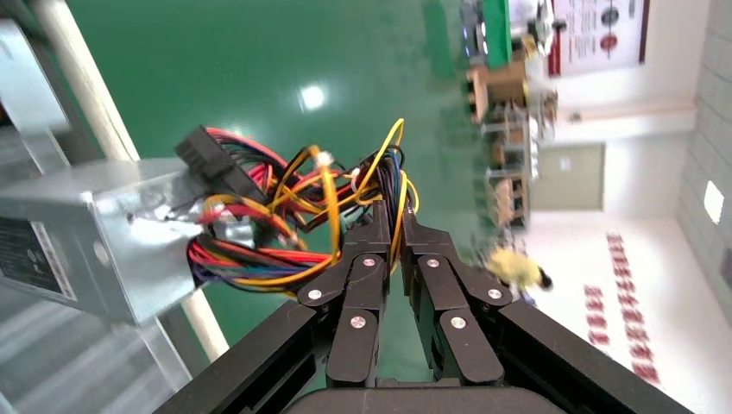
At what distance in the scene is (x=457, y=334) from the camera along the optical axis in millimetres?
86

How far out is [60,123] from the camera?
271 millimetres

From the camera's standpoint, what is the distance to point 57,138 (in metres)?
0.354

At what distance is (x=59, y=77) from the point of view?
1.164 ft

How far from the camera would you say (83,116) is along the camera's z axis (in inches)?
14.57

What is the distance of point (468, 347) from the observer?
0.270 feet

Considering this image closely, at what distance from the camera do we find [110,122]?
1.259ft
